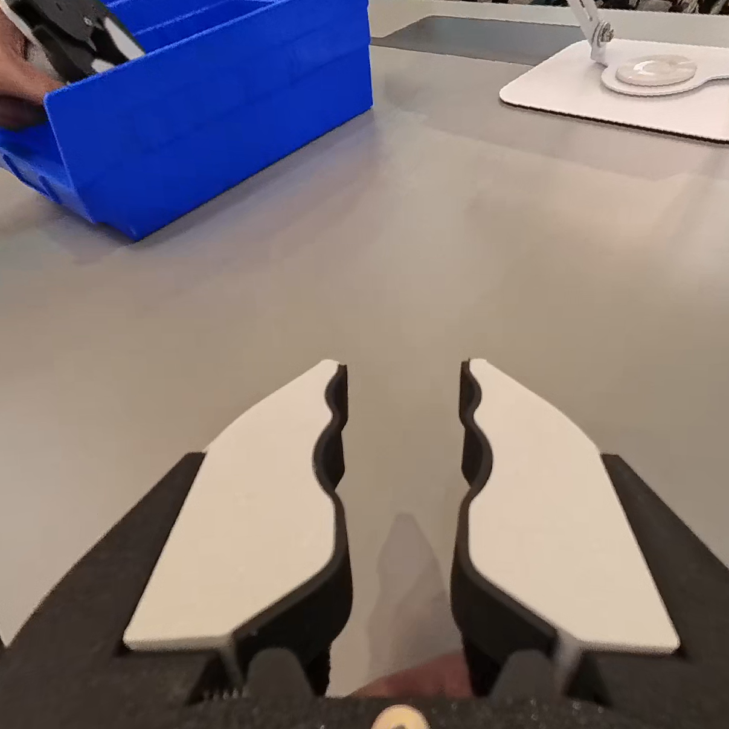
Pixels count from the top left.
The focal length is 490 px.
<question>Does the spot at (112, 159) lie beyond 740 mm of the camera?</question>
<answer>Nope.</answer>
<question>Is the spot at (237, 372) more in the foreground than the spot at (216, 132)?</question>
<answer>Yep.</answer>
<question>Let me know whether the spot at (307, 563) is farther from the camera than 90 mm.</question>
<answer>Nope.</answer>
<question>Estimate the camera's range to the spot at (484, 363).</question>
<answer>120 mm.</answer>
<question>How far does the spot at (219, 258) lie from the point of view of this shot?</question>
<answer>355 mm.</answer>
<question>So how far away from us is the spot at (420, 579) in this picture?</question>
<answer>170 mm.</answer>
